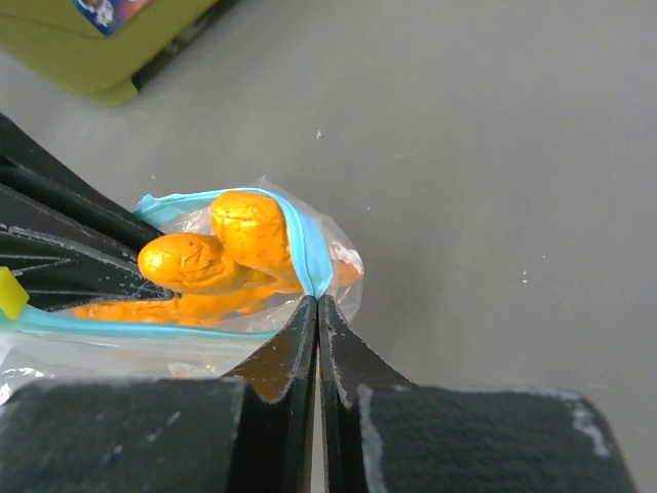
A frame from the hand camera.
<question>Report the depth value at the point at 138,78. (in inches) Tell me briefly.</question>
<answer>Somewhere near 15.9 inches.</answer>
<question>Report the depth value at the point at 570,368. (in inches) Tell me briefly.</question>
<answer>Somewhere near 8.6 inches.</answer>
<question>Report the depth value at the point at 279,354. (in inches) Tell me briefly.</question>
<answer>Somewhere near 3.6 inches.</answer>
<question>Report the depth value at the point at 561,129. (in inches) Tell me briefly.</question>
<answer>Somewhere near 10.3 inches.</answer>
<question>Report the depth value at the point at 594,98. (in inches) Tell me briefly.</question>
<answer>Somewhere near 10.2 inches.</answer>
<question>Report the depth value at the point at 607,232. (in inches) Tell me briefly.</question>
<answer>Somewhere near 9.2 inches.</answer>
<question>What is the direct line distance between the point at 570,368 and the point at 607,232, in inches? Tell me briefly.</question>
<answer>roughly 3.3 inches</answer>
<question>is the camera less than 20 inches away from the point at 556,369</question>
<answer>yes</answer>
